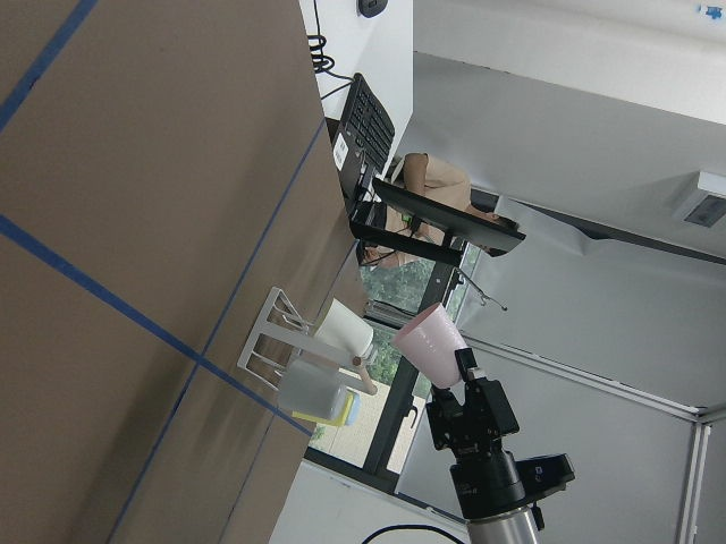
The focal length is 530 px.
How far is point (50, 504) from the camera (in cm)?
47.1
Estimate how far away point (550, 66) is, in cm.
221.7
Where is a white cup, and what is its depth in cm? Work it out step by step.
Position in the image: (429, 340)
Edge pixels: (416, 367), (455, 329)
Size in the image = √((455 - 416)² + (367 - 329)²) = 54 px
True size ≈ 6.7 cm
Depth = focal length × true size / size in the image = 530 × 6.7 / 54 = 65.8 cm
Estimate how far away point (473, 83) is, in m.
2.348
